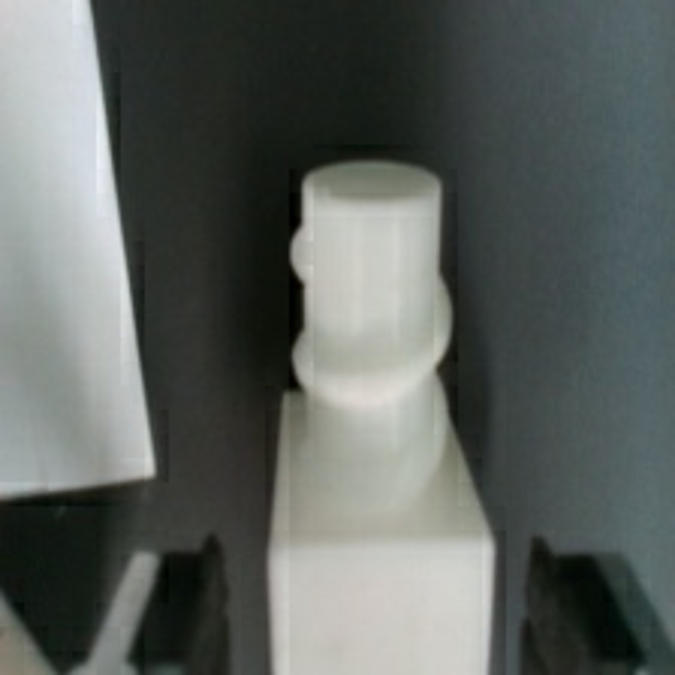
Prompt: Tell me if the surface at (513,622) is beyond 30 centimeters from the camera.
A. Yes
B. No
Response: B

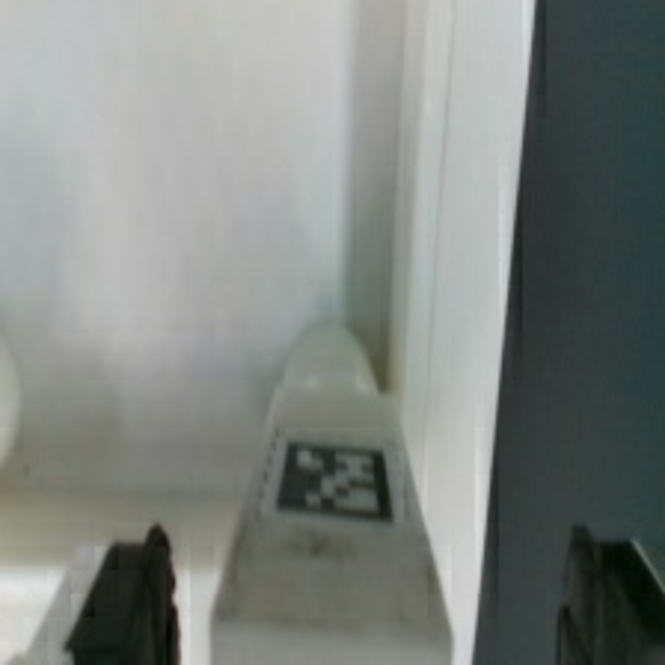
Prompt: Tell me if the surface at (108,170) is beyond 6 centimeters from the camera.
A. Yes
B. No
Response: A

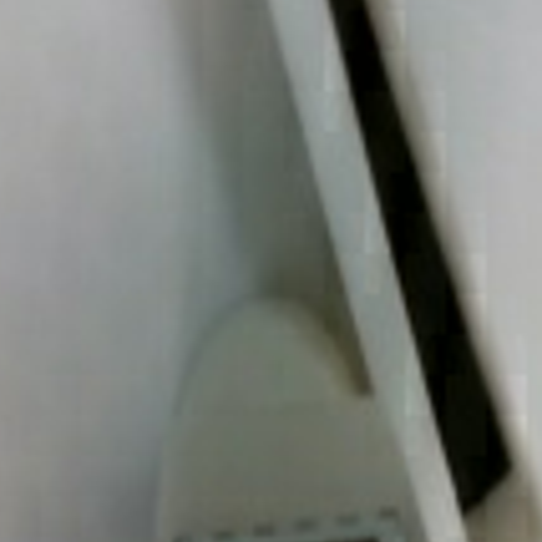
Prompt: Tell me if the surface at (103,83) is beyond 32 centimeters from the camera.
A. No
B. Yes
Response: A

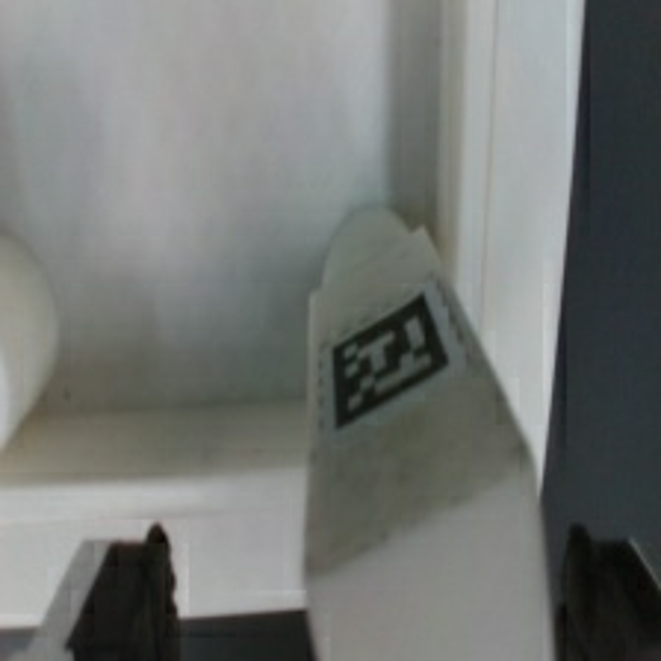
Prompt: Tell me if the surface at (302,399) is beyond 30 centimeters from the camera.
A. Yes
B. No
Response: B

